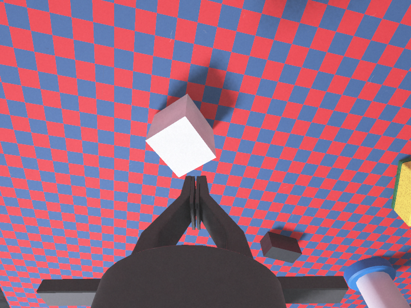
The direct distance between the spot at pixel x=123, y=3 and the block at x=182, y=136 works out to 13.6 centimeters.
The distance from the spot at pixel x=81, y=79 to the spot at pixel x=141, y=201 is 18.8 centimeters.
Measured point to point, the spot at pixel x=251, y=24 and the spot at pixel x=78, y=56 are 18.0 centimeters apart.
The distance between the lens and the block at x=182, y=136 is 23.8 centimeters.
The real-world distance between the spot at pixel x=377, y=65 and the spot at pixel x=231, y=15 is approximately 17.0 centimeters.
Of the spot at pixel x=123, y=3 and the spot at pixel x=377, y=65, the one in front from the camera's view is the spot at pixel x=123, y=3.
